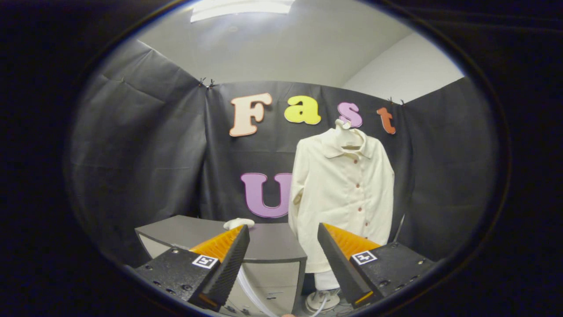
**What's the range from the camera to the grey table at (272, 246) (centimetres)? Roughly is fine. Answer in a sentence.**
The range from the camera to the grey table at (272, 246) is 34 cm.

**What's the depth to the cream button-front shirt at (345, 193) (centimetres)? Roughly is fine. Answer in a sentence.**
The cream button-front shirt at (345, 193) lies at roughly 45 cm from the camera.

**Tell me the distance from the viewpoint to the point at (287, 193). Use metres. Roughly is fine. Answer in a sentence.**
The point at (287, 193) appears at a camera distance of 0.77 m.

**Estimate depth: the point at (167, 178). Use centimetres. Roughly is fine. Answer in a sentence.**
Measured from the camera, the point at (167, 178) is 50 cm away.

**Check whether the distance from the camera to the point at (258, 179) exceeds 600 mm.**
yes

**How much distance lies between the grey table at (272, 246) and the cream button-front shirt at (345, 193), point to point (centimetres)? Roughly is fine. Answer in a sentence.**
The actual distance between the grey table at (272, 246) and the cream button-front shirt at (345, 193) is close to 30 cm.

